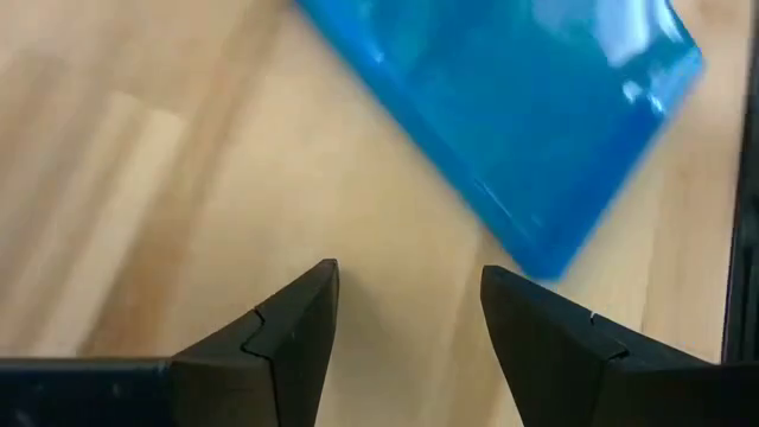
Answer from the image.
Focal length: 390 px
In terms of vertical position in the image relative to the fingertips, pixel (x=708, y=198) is further up.
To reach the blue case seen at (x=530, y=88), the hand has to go right.
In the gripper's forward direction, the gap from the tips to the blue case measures 1.5 in.
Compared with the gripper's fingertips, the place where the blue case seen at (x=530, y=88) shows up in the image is higher.
